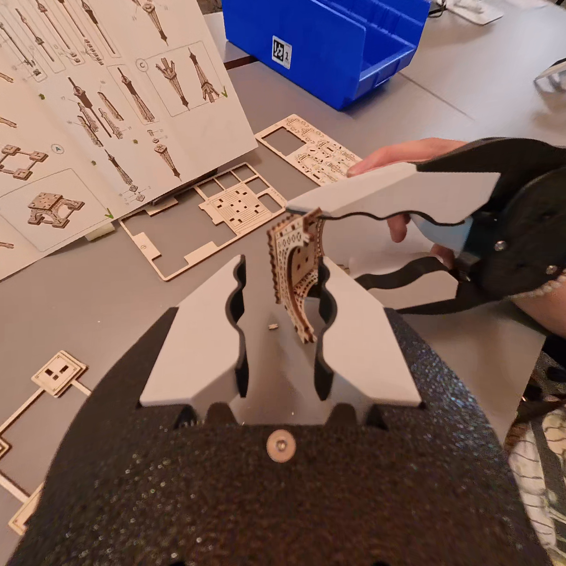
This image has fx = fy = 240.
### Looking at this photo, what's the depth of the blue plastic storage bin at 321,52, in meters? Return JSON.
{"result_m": 0.346}

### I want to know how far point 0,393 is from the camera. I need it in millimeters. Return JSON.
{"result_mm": 172}

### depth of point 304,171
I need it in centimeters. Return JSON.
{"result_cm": 31.7}

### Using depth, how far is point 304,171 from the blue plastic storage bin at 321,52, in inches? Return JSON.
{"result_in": 7.5}

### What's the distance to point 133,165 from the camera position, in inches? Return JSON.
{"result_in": 9.1}

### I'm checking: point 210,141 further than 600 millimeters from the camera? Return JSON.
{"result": false}

